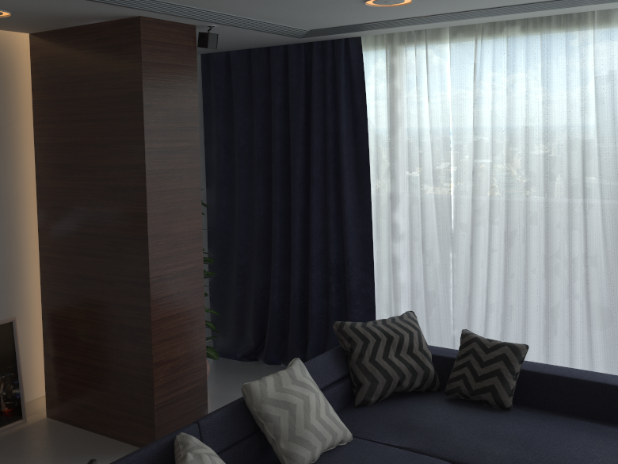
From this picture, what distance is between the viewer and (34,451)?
171 inches

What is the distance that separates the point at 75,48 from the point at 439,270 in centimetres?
282

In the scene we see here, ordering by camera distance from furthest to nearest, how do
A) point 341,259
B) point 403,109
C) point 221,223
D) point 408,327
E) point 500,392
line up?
point 221,223 > point 341,259 > point 403,109 > point 408,327 > point 500,392

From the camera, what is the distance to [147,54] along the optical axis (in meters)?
3.99

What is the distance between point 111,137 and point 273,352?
2395mm

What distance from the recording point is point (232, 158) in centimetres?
583

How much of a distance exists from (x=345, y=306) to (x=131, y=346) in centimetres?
176

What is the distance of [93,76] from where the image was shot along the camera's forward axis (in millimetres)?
4202

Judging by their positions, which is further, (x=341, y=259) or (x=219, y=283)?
(x=219, y=283)

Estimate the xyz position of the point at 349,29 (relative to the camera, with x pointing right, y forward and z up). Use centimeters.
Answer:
(27, 455, 134)

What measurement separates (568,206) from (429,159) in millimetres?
1008

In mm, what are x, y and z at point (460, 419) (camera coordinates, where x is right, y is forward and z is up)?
(798, 3754, -982)

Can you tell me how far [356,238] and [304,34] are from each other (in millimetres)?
1535

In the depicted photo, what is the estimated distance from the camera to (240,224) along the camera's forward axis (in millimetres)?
5788

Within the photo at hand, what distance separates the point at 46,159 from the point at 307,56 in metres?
2.04

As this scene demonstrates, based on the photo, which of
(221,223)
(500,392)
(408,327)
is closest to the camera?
(500,392)

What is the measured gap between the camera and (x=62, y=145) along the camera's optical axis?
4442 millimetres

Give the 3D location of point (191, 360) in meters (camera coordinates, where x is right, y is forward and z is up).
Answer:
(-0.73, 4.47, -0.80)

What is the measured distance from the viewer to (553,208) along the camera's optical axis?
4421mm

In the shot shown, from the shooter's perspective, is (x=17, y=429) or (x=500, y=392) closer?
(x=500, y=392)

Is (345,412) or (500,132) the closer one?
(345,412)

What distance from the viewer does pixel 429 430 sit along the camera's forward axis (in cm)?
367

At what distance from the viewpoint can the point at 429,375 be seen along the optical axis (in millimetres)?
4174
